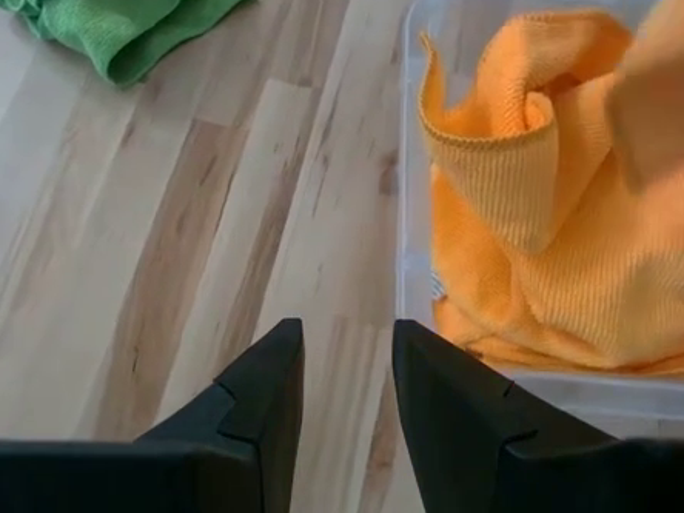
The z-distance from the camera to point (644,267) is 20.1 cm.
Along the camera's viewing axis, point (449,204) is 23.1 cm out.
Relative to the camera, point (162,8) sits at a depth of 35.3 cm.
The depth of point (504,504) is 6.1 cm.
Looking at point (624,261) and point (318,250), the camera sits closer to point (624,261).
Point (144,362) is at a depth of 30.9 cm.
